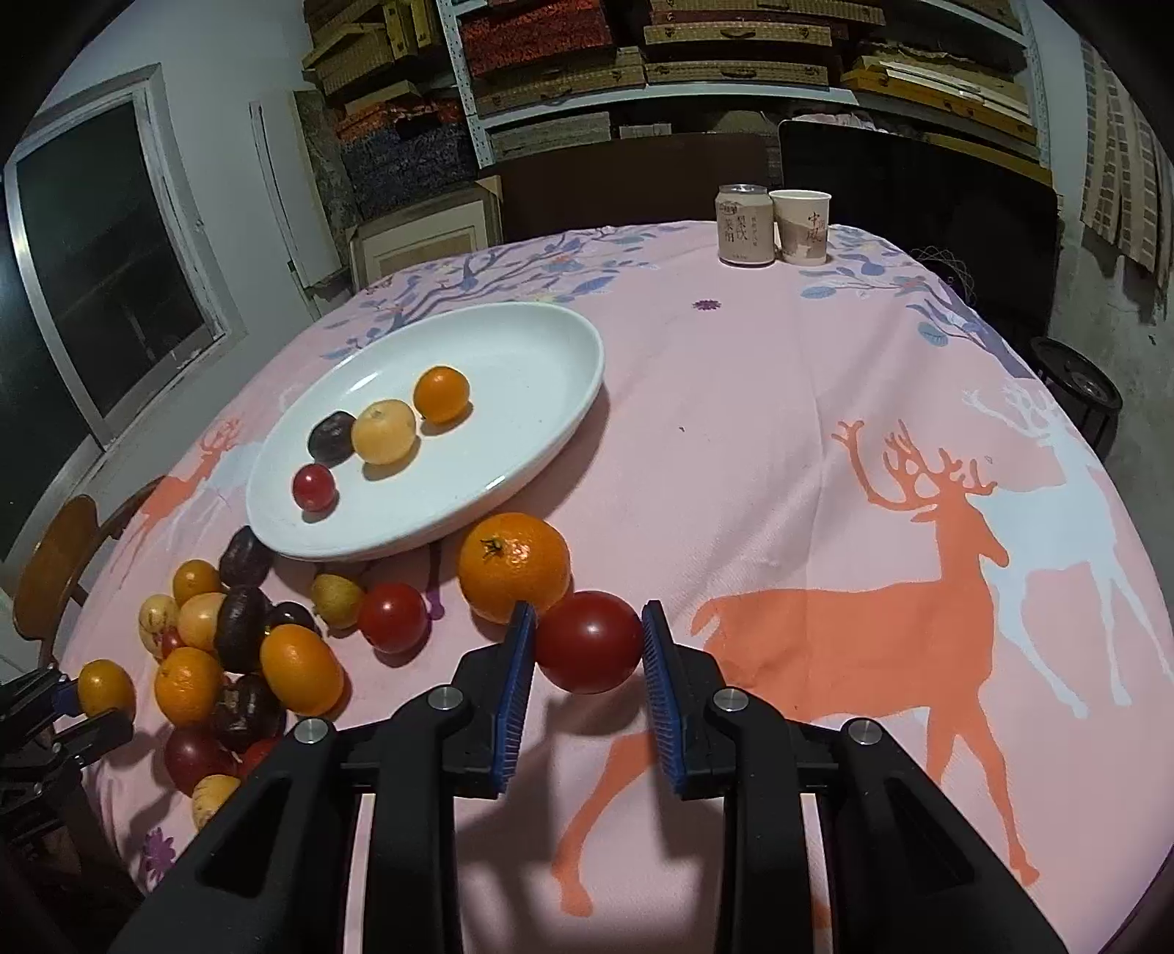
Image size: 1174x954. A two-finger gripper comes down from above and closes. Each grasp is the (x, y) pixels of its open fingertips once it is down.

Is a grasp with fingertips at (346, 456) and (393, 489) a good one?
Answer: No

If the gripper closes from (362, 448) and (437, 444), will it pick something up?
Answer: Yes

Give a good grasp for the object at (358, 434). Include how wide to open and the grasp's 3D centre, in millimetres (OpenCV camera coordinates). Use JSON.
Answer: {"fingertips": [[351, 476], [437, 426]], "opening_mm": 64, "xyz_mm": [-123, -31, 265]}

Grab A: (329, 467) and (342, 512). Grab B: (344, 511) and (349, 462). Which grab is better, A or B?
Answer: A

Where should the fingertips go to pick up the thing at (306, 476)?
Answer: [[289, 500], [353, 496]]

